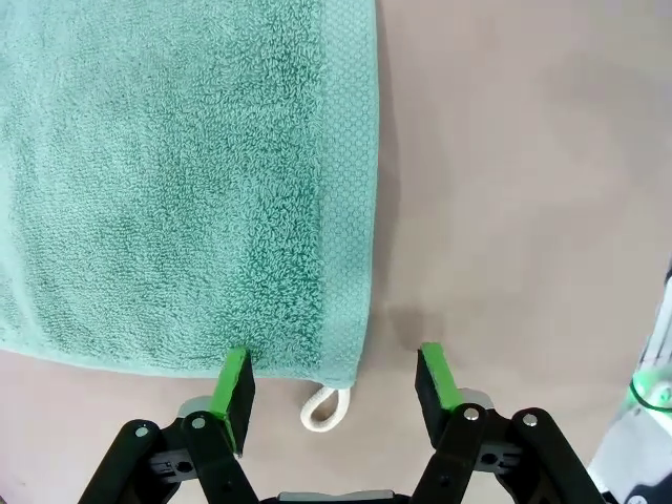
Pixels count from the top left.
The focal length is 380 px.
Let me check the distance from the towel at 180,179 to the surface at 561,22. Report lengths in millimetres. Close to 161 mm.
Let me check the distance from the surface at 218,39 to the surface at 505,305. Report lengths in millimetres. Close to 153 mm.
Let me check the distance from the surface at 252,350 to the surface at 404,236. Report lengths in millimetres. Close to 78 mm.
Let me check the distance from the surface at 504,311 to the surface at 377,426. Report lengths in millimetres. Close to 81 mm.
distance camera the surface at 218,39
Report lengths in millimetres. Approximately 117 mm.
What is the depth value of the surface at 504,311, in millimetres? Maybe 150 mm.
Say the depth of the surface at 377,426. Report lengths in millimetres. The depth is 172 mm.
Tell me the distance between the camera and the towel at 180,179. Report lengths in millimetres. The camera is 134 mm from the towel at 180,179.
